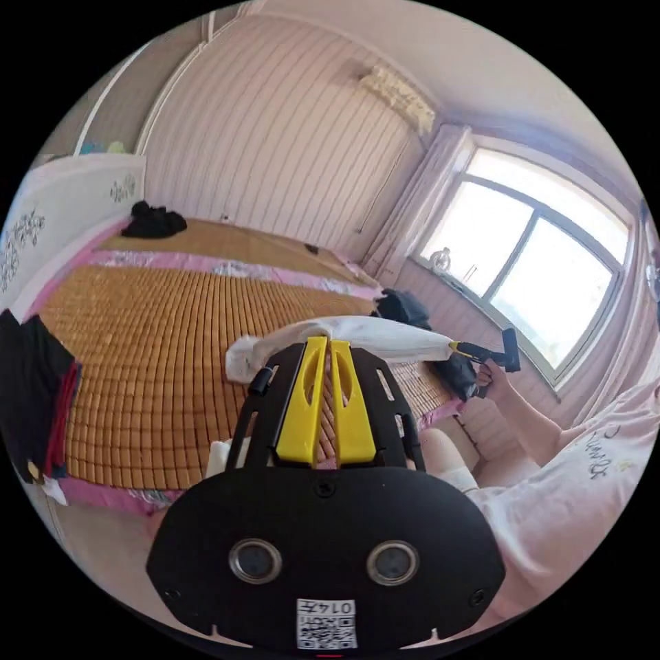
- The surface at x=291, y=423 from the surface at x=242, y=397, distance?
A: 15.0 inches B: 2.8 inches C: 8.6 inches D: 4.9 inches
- A
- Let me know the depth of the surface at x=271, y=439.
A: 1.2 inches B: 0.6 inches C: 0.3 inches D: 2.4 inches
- D
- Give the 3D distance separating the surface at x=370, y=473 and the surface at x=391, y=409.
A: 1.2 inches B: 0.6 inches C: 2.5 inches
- A
